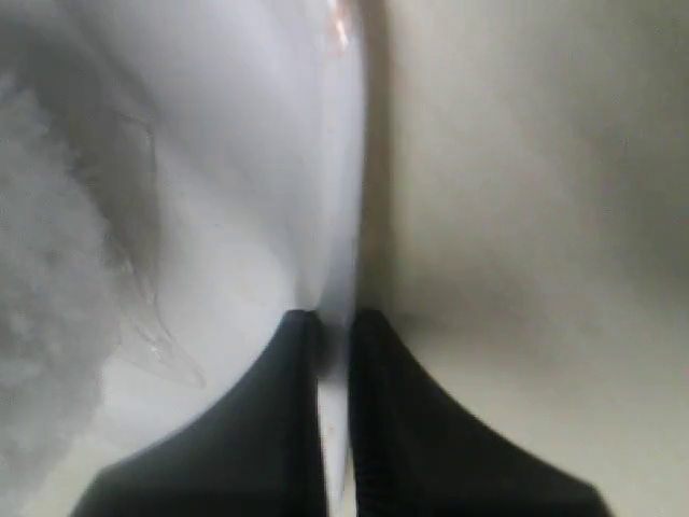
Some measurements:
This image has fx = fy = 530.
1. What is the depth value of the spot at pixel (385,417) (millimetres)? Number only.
75
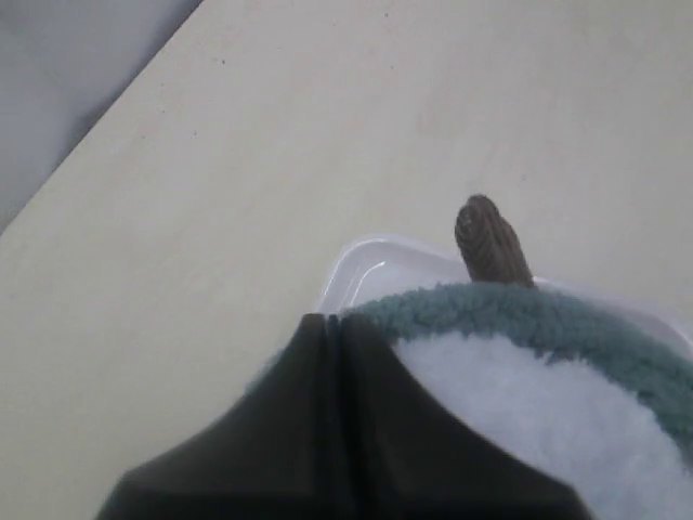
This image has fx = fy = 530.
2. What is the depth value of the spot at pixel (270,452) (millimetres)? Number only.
63
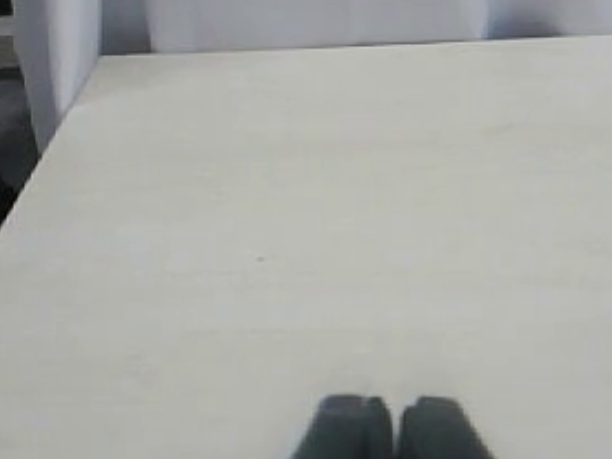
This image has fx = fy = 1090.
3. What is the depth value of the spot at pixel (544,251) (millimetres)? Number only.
472
